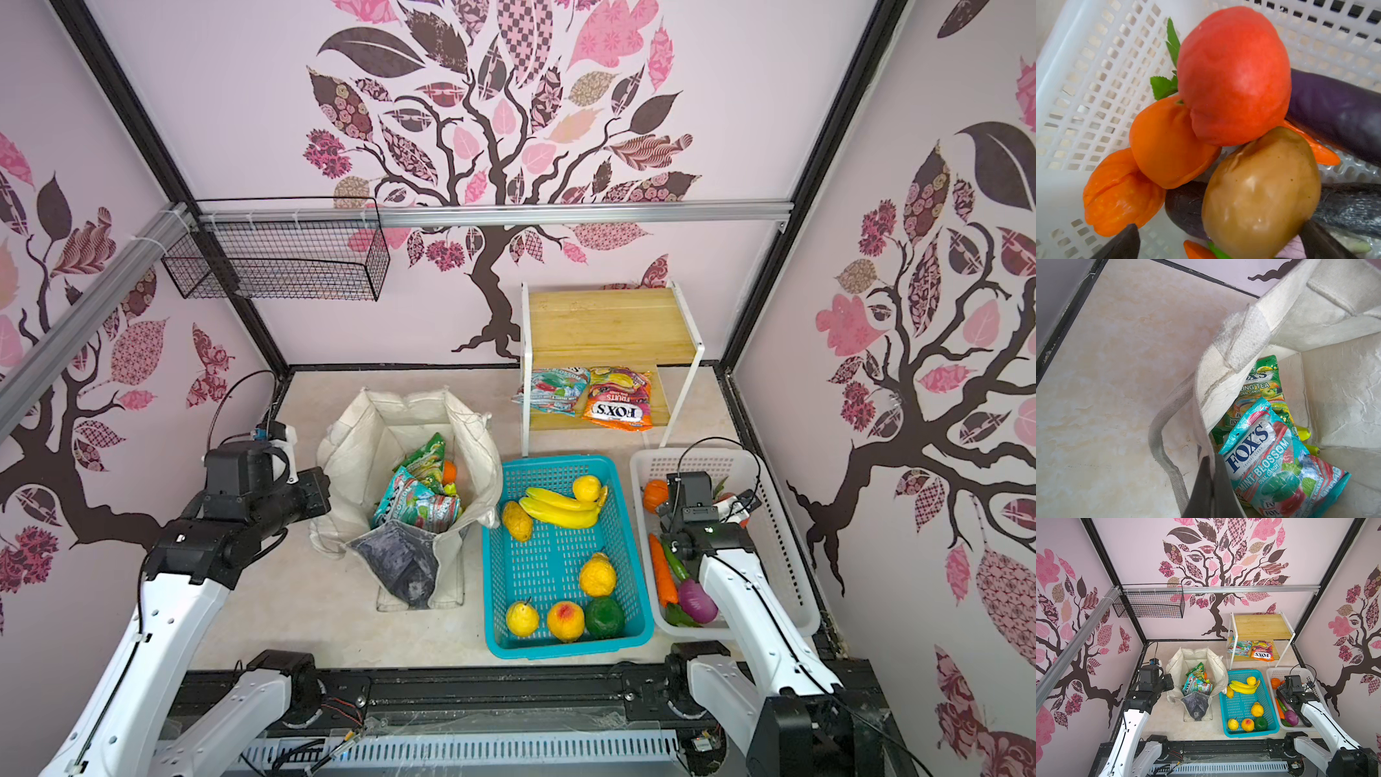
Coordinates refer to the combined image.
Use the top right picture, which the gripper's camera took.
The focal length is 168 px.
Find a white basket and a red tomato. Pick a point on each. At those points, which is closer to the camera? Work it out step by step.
White basket: at (1065, 96), depth ≈ 13.2 cm
Red tomato: at (1234, 75), depth ≈ 7.6 cm
Comparison: 7.6 < 13.2
Closer to the camera: red tomato
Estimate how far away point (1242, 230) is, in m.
0.08
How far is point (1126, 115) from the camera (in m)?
0.17
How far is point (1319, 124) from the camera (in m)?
0.12
